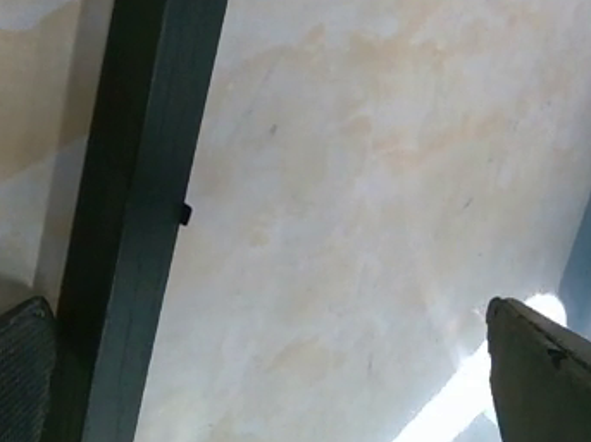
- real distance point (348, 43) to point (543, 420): 11.4 cm
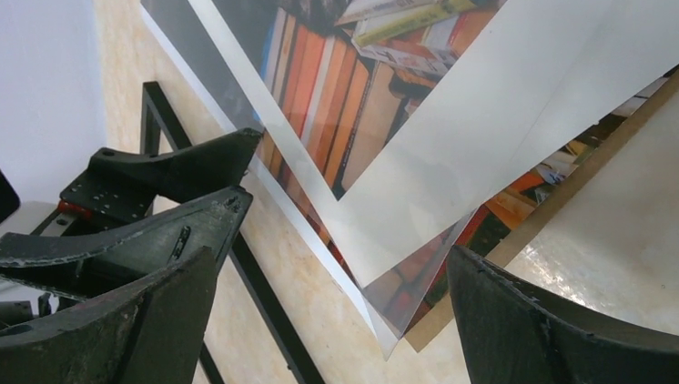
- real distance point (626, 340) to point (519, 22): 10.8 cm
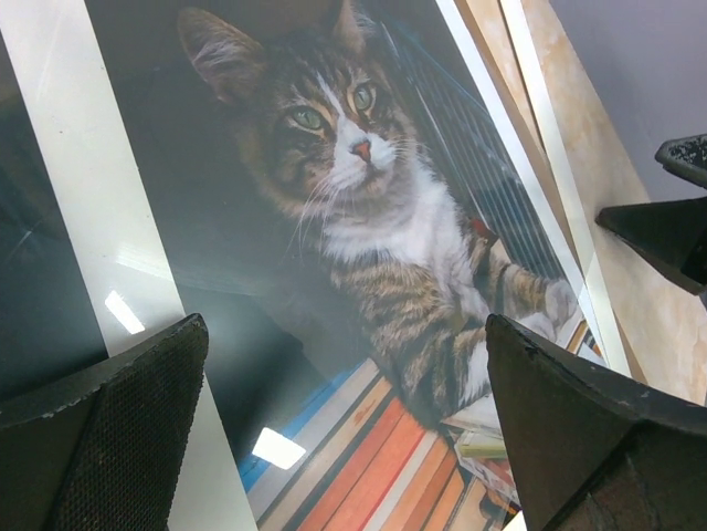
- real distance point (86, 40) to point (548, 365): 16.1 cm
